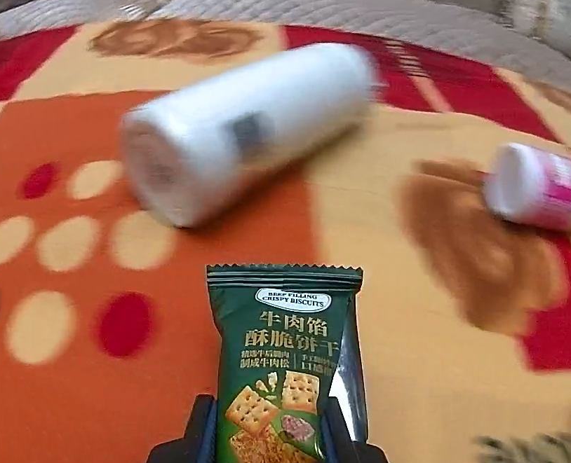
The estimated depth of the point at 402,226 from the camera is 23 centimeters.
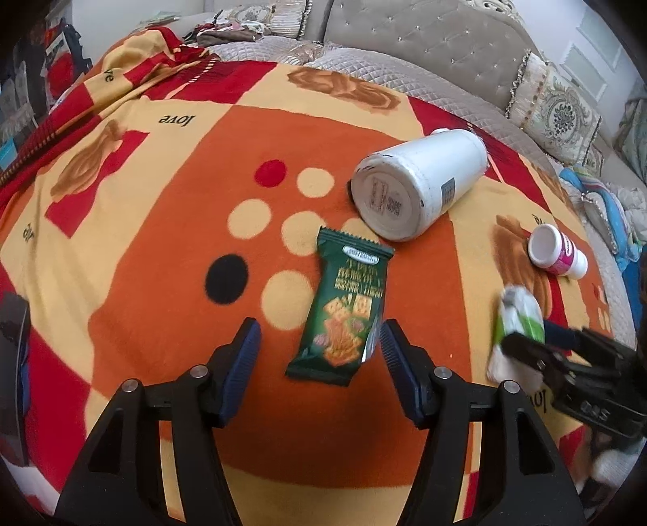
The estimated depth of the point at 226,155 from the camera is 20 centimeters.
